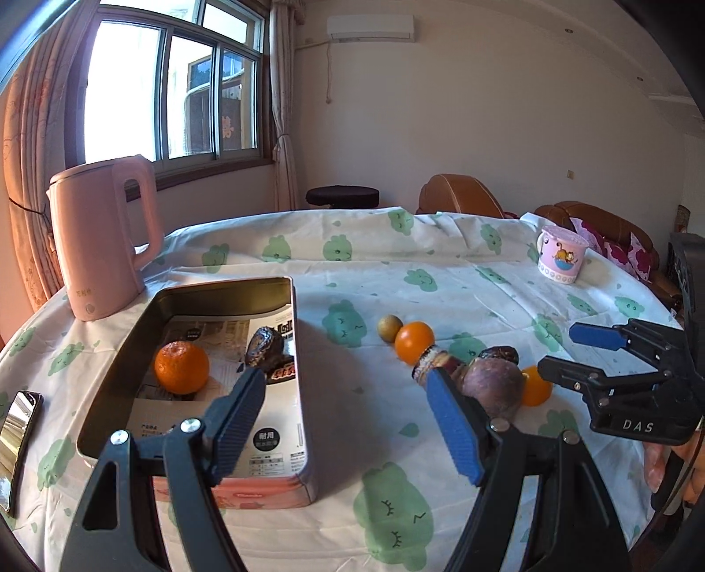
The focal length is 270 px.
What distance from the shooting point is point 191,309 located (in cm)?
25.8

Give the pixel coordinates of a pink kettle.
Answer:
(104, 238)

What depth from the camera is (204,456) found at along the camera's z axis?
0.061m

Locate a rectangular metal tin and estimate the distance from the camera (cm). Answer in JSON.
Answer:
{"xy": [283, 411], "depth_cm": 17.8}

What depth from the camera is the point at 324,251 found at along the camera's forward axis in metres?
0.400

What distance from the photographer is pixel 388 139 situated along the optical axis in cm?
210.7

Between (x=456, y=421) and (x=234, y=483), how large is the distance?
0.098m

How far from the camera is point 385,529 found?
10.6 centimetres

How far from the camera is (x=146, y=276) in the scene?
363 millimetres

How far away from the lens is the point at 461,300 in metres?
0.313

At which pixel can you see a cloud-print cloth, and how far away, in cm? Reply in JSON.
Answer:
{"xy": [397, 273], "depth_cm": 37.6}

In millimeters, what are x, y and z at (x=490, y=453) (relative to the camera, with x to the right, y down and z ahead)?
(43, 46, 62)

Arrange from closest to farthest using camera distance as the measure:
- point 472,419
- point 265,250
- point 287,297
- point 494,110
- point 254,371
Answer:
point 472,419 < point 254,371 < point 287,297 < point 265,250 < point 494,110

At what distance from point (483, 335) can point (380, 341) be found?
4.43 inches

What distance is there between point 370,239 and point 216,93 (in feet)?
5.750

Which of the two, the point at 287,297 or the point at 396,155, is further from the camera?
the point at 396,155

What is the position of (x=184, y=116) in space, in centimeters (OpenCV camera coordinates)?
(-96.2, -110.9, 111.3)

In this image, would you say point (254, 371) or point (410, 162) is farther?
point (410, 162)

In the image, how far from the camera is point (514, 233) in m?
0.450

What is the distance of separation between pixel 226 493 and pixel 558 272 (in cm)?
53.4

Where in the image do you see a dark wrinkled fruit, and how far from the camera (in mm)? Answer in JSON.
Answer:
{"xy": [265, 346], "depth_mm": 196}
